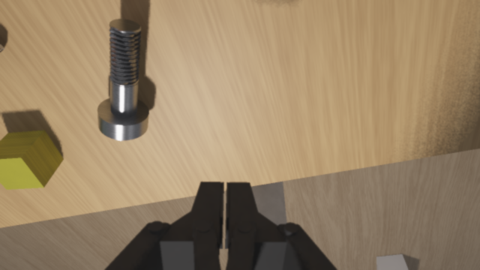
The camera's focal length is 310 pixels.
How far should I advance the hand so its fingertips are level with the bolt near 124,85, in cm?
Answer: Roughly 6.7 centimeters ahead of the tips.
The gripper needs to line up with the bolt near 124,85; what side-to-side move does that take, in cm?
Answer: About 5.7 centimeters to the left.
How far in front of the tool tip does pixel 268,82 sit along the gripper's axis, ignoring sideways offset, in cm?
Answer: Something like 8.6 centimeters.
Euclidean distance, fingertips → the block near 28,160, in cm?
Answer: About 15.9 centimeters from the block near 28,160.
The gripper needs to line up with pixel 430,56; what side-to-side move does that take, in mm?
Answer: Roughly 120 millimeters to the right for pixel 430,56.
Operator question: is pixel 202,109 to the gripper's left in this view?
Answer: yes
